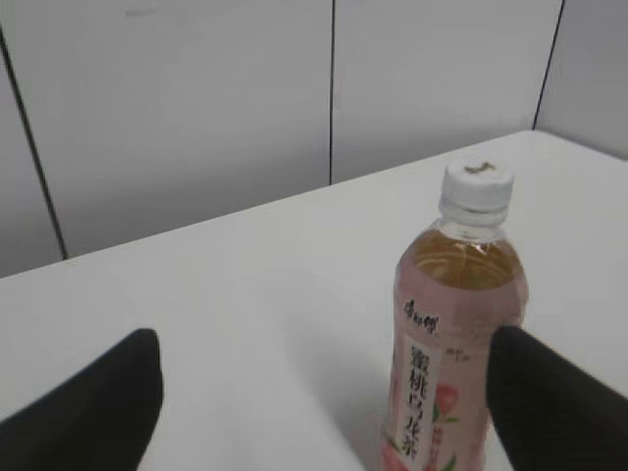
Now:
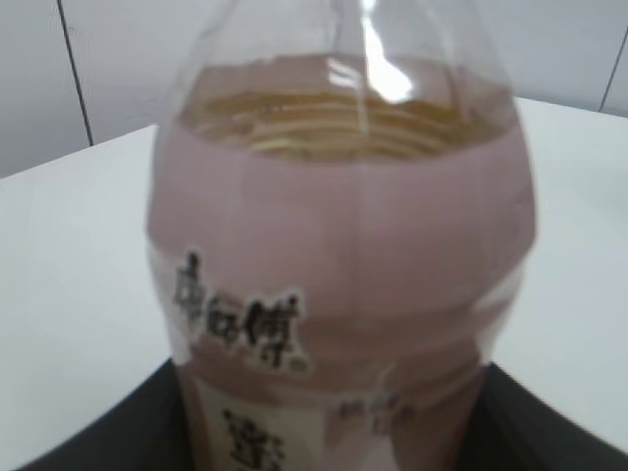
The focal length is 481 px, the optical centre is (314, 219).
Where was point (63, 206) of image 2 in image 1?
[314, 228]
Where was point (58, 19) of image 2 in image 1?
[330, 99]
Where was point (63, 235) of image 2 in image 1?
[314, 248]
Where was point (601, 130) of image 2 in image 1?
out of view
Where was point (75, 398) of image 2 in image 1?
[319, 343]
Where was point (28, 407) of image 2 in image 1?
[296, 341]
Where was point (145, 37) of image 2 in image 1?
[382, 111]
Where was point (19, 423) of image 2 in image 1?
[292, 347]
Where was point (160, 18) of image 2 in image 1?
[395, 97]
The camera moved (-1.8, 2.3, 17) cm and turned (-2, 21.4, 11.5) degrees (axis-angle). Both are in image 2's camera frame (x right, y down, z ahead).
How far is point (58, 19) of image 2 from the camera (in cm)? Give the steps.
Match in image 1: (330, 99)
Lens distortion: small
With the camera's turn undone = (330, 99) rotated by (2, -21.4, -11.5) degrees = (115, 90)
Shift in y = 90 − 19 = 71 px
Pixels from centre = 90 − 219 = -129 px
Depth = (focal length × move down − pixels from centre × move ahead) ÷ shift = (481 × 2.3 − (-129) × 17) ÷ 71 = (1106.3 − (-2193)) ÷ 71 = 3299.3 ÷ 71 = 46.5 cm
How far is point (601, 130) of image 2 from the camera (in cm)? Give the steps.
Match in image 1: out of view, so can't triangulate
Depth ≈ 50.9 cm
